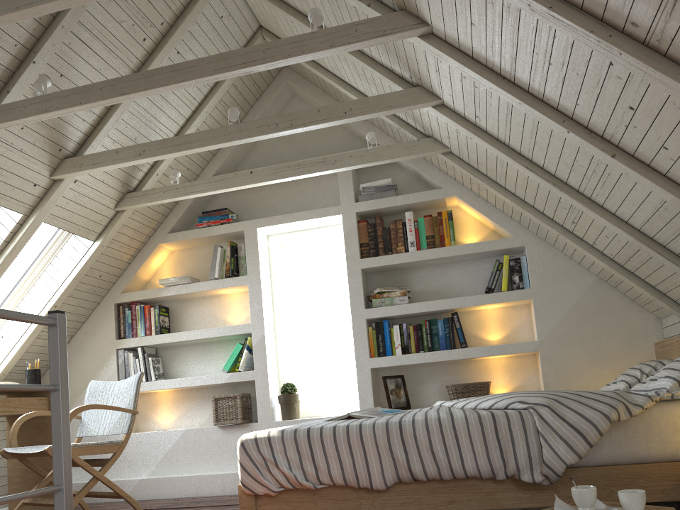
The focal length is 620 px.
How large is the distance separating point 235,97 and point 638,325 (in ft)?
9.57

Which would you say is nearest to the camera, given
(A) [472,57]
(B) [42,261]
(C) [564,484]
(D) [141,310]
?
(C) [564,484]

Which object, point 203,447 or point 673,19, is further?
point 203,447

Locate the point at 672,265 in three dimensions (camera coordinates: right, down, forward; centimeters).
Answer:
(141, 5, 268)

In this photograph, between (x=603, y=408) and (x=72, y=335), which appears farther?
(x=72, y=335)

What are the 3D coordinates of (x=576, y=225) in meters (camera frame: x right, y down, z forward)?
(1.20, -0.14, 3.23)

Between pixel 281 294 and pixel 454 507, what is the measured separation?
2.67m

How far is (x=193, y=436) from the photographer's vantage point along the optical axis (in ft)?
13.5

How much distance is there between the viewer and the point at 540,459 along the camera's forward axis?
73.9 inches

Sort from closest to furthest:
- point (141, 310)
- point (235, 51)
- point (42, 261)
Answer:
point (235, 51)
point (42, 261)
point (141, 310)

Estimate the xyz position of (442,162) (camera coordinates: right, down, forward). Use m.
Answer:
(0.62, -0.56, 3.93)

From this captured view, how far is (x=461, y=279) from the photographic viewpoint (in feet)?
13.6

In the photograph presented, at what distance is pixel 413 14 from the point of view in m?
2.45

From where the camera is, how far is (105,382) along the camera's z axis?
347 cm

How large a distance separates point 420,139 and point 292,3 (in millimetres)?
974

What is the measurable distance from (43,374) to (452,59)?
3665mm

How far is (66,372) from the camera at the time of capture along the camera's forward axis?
157 cm

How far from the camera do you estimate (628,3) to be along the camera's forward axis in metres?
1.59

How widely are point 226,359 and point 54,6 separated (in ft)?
9.04

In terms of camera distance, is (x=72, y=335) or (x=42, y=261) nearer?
(x=42, y=261)

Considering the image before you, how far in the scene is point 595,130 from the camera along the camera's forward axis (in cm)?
224

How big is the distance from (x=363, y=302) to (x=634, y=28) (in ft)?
8.57

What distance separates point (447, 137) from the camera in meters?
3.45
